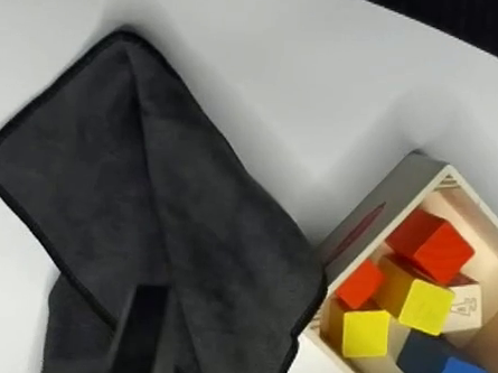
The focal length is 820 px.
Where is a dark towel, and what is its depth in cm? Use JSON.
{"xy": [109, 164], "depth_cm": 49.2}
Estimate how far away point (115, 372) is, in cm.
12.4
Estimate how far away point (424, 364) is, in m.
0.523
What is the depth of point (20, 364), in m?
0.521
